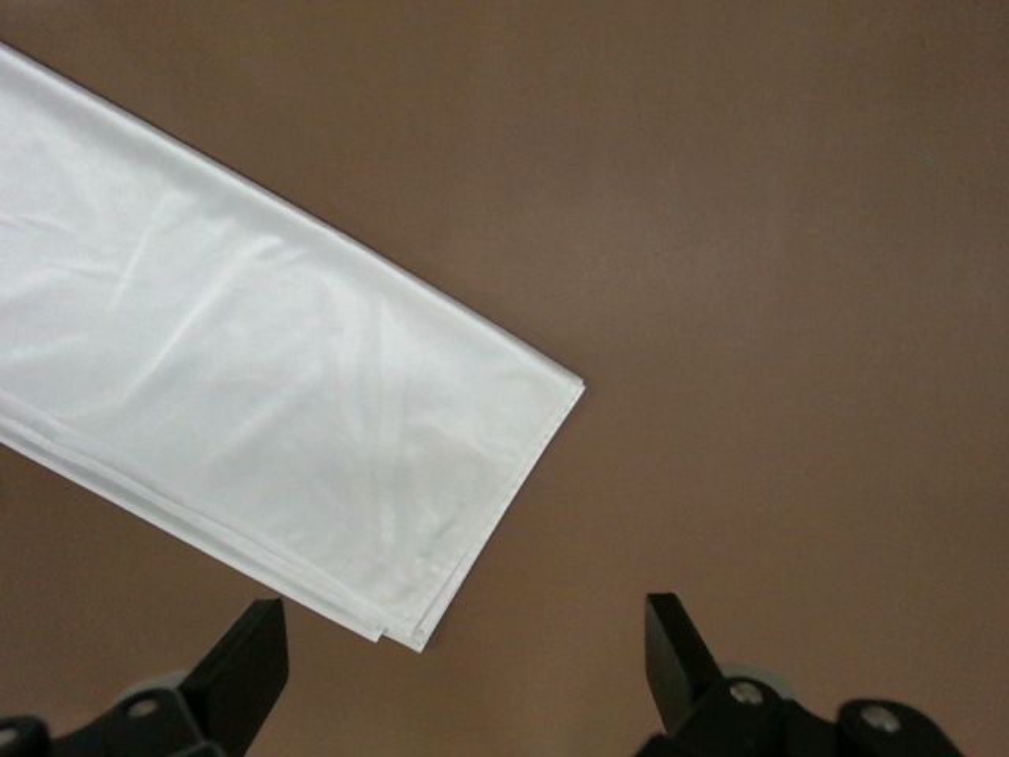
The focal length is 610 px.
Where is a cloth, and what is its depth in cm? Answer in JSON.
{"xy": [268, 410], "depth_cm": 62.8}
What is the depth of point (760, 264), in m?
0.609
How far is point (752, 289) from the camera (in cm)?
61.2
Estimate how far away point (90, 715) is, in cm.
66.7
